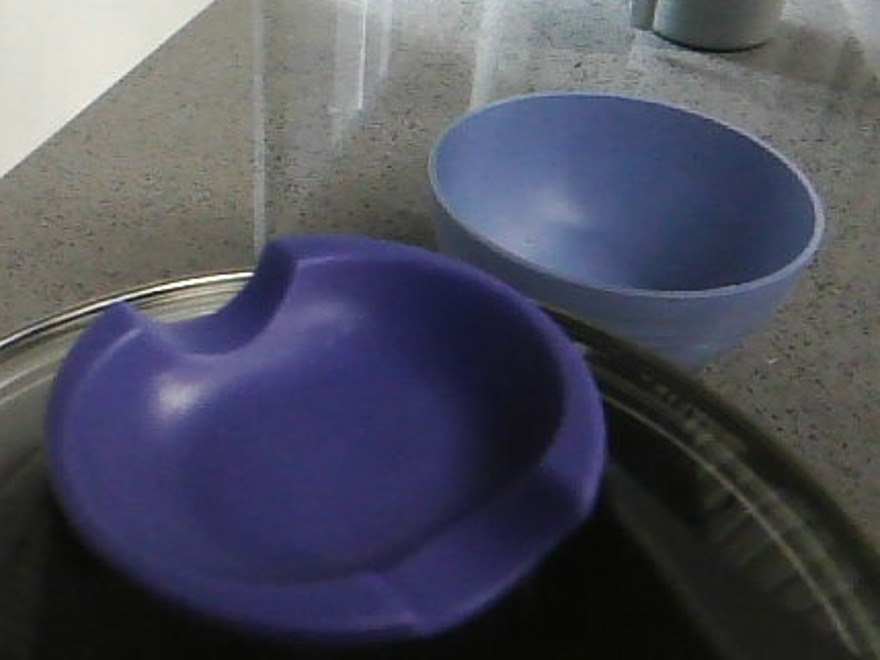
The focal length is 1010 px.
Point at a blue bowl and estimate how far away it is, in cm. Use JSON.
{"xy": [643, 216], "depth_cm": 45.7}
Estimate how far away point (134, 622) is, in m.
0.10
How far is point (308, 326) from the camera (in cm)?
13.2
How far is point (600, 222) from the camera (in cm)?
45.6
